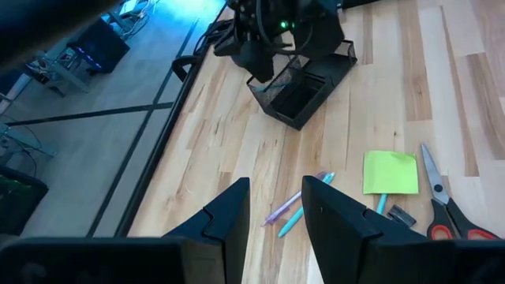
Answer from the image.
Operator: If the hand keeps moving straight where it points, how far until the fingertips are level with the purple pen at <282, 209>? Answer in centimetres. No need to be exact.
Robot: 28cm.
Operator: How far ahead along the tool axis is the teal pen at <292, 224> from the TCP? Answer in centimetres. No need to be exact.
Robot: 25cm.
Operator: Estimate how far the teal pen at <292, 224> sits to the left or right of the gripper tips. Answer in centimetres. No need to be exact.
Robot: 5cm to the right.
